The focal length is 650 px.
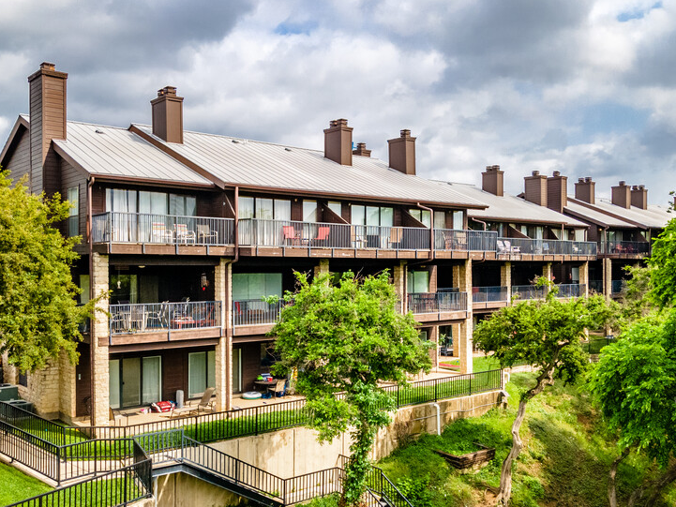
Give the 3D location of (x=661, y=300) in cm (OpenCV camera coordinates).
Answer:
(1053, 153, 2114)

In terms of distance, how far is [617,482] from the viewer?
84.6 ft

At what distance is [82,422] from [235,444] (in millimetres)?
6018

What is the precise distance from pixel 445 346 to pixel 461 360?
12.6ft

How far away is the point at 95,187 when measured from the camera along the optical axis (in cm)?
2284

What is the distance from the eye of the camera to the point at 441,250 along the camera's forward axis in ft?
101

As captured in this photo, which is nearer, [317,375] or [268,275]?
[317,375]

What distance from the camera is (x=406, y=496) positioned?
2197 centimetres

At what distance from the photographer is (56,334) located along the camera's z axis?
17.9 m

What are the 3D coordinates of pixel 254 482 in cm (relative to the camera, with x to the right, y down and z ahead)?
(-258, 708, 1997)

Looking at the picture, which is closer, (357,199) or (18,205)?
(18,205)

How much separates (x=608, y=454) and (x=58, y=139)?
84.9 feet

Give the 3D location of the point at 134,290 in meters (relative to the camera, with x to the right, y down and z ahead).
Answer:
(-7.70, 1.39, 24.59)

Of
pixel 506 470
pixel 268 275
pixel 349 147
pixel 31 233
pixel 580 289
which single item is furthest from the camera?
pixel 580 289

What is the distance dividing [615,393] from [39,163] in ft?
72.9

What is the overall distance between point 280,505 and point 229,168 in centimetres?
1393

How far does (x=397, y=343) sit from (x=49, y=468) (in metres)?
9.76

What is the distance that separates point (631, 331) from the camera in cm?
2088

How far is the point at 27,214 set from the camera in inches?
727

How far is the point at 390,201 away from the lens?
29966 mm

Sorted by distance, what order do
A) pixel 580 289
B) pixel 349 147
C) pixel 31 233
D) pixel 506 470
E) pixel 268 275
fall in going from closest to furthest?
pixel 31 233, pixel 506 470, pixel 268 275, pixel 349 147, pixel 580 289

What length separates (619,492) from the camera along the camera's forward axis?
25334 mm
